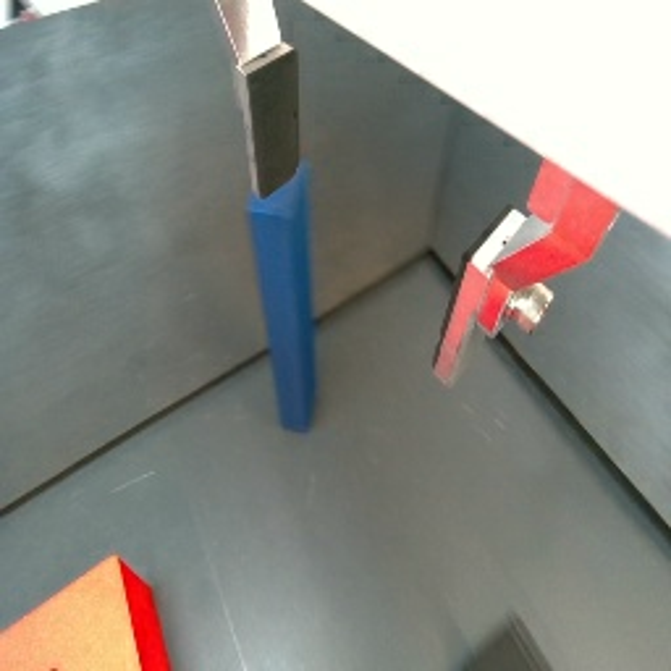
Input: What depth does the camera see the spot at pixel column 100, row 116 at (mm)? A rough figure will do.
Output: around 271 mm
Input: What's the distance from my viewpoint to the spot at pixel column 292, row 556 (mm)? A rough figure will do.
Output: around 259 mm
Input: camera to the spot at pixel column 184, row 124 distance pls
Give it in mm. A rough figure will do.
Output: around 290 mm
Input: Figure out whether the spot at pixel column 486, row 357 or the spot at pixel column 627, row 378 is nearer the camera.
Output: the spot at pixel column 627, row 378
Input: From the camera, how far is the spot at pixel column 127, row 247 (mm)? A rough figure will do.
Output: around 283 mm
Input: Compute the depth of the spot at pixel column 242, row 454 in camera coordinates. Give it in mm. A rough figure will do.
Output: around 293 mm
Input: The spot at pixel column 127, row 247 and the spot at pixel column 292, row 556: distance (mm)? A rough figure will do.
Output: around 192 mm
